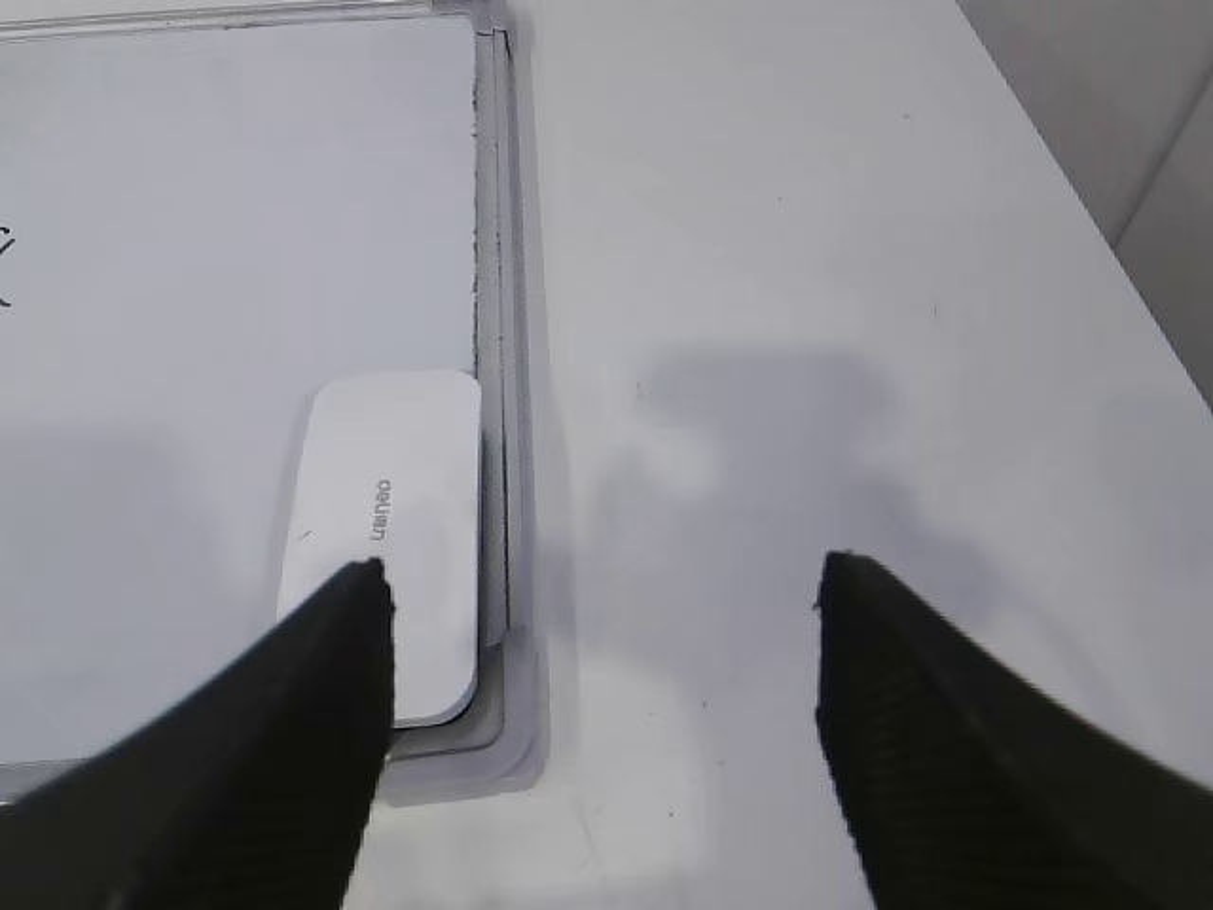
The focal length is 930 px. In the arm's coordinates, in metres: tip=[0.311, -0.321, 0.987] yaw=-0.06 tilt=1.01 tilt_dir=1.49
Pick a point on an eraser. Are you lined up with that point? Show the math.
Eraser: at (385, 541)
Where the gripper would land if lowered straight down: (575, 849)
Offset right in the image ~ -0.061 m
Offset up in the image ~ 0.086 m
Image right, in the arm's axes = (cos(yaw), sin(yaw)) = (cos(-0.06), sin(-0.06)) = (0.998, -0.060)
Image up, in the arm's axes = (-sin(yaw), cos(yaw)) = (0.060, 0.998)
Move = offset right * image right + offset up * image up = -0.061 * (0.998, -0.060) + 0.086 * (0.060, 0.998) = (-0.056, 0.089) m
Goal = tip + move = (0.311, -0.321) + (-0.056, 0.089) = (0.255, -0.232) m
Length of the move = sqrt((-0.056)**2 + 0.089**2) = 0.105 m
Lined up (within 0.02 m)? 0.105 >= 0.02, so no
